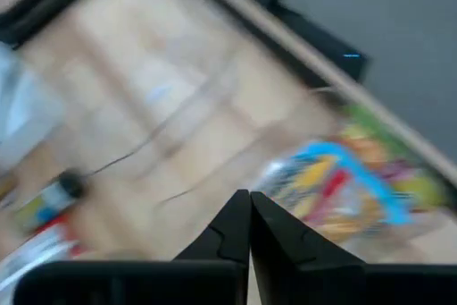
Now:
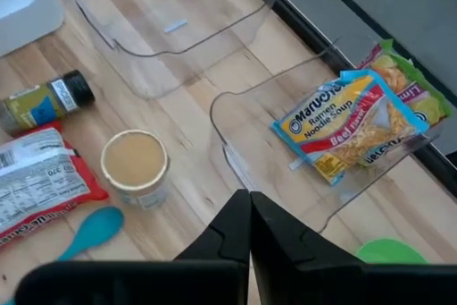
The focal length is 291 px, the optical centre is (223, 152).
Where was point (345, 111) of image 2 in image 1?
[311, 196]
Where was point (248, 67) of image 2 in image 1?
[231, 125]
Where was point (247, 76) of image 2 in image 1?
[230, 136]
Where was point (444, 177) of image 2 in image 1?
out of view
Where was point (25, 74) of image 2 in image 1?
[37, 175]
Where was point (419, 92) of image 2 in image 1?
[403, 170]
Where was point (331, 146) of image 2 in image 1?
hidden
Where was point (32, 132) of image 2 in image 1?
[39, 233]
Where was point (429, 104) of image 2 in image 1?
[418, 186]
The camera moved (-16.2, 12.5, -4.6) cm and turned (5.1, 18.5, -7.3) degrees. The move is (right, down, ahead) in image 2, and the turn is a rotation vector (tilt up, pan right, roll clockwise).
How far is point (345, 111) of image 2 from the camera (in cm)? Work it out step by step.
Same point in image 1: (311, 196)
Lens distortion: small
Corrected for the turn = (311, 196) rotated by (-5.1, -18.5, 7.3) degrees = (208, 226)
Shift in x = 208 - 345 = -137 px
Pixels from centre = 208 - 223 = -15 px
Depth = (focal length · move right - pixels from centre · move ahead) / shift = (291 · (-16.2) - (-15) · (-4.6)) / (-137) = (-4714.2 - 69) / (-137) = -4783.2 / (-137) = 34.9 cm
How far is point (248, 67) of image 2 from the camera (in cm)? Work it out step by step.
Same point in image 1: (231, 125)
Lens distortion: small
Corrected for the turn = (231, 125) rotated by (-5.1, -18.5, 7.3) degrees = (137, 146)
Shift in x = 137 - 248 = -111 px
Pixels from centre = 137 - 223 = -86 px
Depth = (focal length · move right - pixels from centre · move ahead) / shift = (291 · (-16.2) - (-86) · (-4.6)) / (-111) = (-4714.2 - 395.6) / (-111) = -5109.8 / (-111) = 46.0 cm
